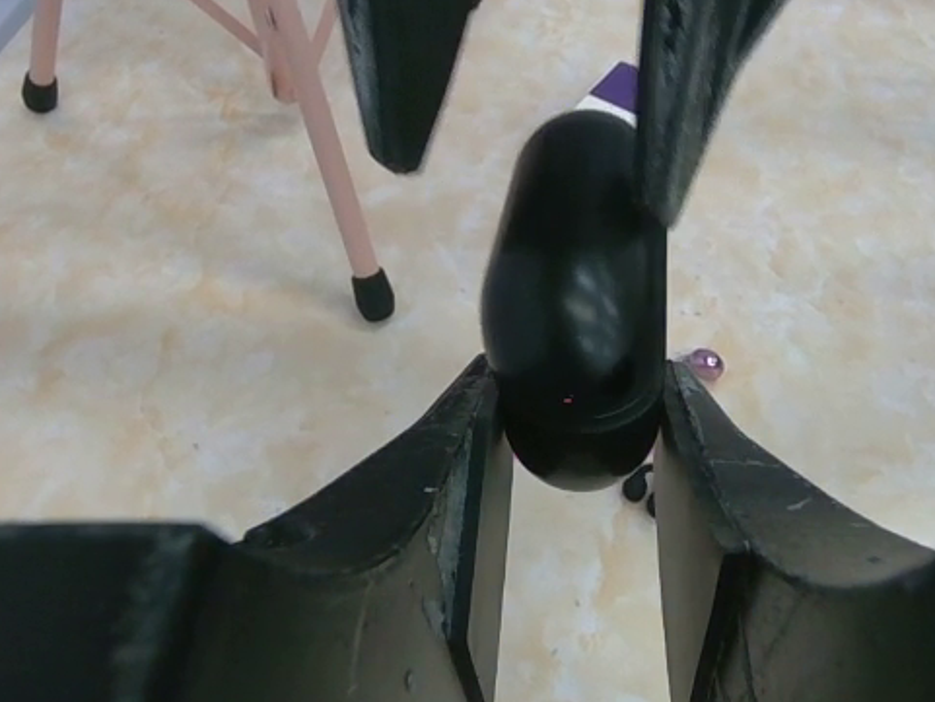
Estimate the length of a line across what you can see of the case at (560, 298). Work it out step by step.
Actual span: about 2.7 cm
Edge pixels: (481, 298), (665, 298)
Apparent span = 665 - 481 = 184 px
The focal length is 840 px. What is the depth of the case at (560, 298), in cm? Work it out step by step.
Depth = focal length * actual span / apparent span = 840 * 2.7 / 184 = 12.3 cm
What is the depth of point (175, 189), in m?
0.501
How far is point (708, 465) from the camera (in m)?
0.094
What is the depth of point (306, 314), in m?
0.448
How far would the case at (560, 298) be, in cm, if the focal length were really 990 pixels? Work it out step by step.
Depth = focal length * actual span / apparent span = 990 * 2.7 / 184 = 14.5 cm
